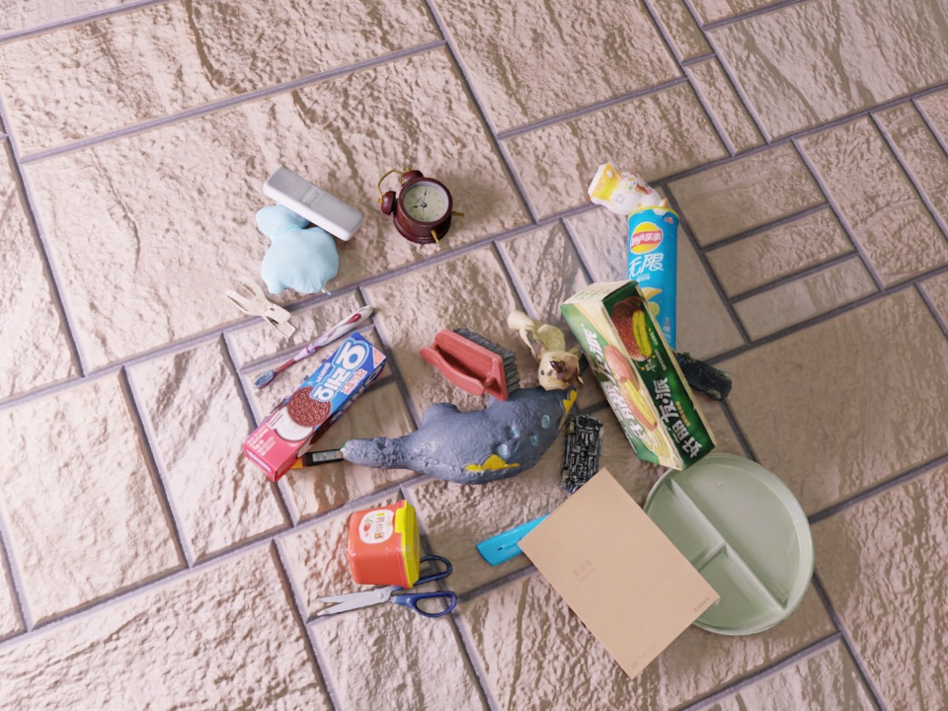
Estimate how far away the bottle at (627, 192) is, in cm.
129.2
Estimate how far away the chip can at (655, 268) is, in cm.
124.0
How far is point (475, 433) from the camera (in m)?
1.093
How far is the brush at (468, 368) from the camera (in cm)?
115.5
